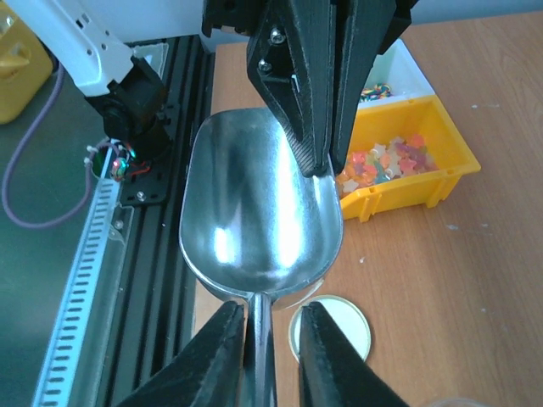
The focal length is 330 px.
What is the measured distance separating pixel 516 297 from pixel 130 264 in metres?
0.46

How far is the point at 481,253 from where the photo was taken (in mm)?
391

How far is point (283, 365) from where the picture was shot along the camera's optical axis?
0.35m

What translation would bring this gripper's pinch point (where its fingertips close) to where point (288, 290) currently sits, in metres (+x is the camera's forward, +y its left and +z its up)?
(0.009, -0.004, 0.006)

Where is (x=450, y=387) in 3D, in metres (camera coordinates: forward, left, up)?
(0.327, -0.177, -0.184)

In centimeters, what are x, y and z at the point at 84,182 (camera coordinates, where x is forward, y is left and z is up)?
(51.1, 29.1, 3.1)

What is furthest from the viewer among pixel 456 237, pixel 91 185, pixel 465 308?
pixel 91 185

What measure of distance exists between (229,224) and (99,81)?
0.31m

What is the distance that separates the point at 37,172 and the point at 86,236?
171 mm

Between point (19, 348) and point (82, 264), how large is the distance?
0.373ft

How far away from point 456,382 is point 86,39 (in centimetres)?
51.8

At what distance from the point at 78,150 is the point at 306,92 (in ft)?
1.75

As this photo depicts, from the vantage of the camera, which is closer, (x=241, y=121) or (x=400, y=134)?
(x=241, y=121)

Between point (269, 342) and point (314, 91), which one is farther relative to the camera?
point (314, 91)

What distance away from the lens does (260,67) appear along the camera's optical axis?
16.6cm

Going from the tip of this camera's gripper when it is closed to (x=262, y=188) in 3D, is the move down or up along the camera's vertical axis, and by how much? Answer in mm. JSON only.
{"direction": "up", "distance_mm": 41}

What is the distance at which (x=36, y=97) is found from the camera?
62.8 centimetres

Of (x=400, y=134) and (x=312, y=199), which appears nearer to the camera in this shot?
(x=312, y=199)

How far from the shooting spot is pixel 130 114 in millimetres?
409

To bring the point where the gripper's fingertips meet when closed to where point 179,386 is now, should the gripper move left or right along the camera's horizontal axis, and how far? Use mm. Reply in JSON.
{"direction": "left", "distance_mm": 16}

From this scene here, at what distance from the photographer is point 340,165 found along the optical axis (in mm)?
142

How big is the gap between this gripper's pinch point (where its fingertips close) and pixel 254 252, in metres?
0.06

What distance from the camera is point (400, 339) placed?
354 millimetres

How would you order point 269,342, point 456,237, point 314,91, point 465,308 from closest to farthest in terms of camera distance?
point 269,342 < point 314,91 < point 465,308 < point 456,237

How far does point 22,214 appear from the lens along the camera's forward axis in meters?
0.49

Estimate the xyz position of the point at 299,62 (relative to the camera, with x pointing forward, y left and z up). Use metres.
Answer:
(0.133, -0.011, 0.056)

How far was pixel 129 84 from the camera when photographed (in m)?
0.40
